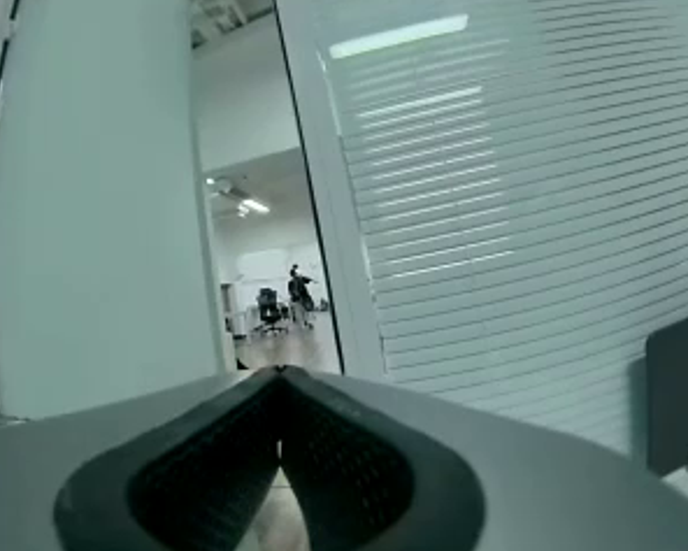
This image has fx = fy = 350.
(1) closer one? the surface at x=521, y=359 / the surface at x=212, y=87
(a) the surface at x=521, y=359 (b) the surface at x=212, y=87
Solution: a
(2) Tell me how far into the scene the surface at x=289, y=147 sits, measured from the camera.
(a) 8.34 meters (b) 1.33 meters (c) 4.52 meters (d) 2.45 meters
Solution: d
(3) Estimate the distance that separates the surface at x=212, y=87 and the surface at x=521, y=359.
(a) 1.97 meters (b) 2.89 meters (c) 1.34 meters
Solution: b
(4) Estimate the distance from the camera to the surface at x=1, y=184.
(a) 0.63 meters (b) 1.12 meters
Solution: a
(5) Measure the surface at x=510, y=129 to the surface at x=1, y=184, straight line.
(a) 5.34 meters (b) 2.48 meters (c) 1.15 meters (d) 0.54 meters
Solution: c
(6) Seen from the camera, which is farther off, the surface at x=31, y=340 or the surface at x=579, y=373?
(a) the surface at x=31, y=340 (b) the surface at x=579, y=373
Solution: a
